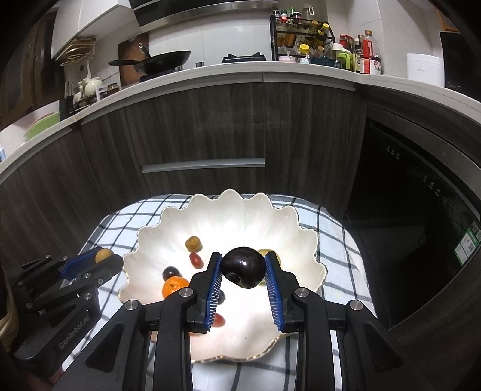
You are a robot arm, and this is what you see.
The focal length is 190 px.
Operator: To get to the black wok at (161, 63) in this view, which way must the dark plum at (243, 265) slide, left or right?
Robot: Left
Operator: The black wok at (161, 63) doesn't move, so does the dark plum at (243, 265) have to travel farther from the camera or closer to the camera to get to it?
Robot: Farther
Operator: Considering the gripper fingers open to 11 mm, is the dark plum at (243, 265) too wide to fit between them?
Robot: Yes
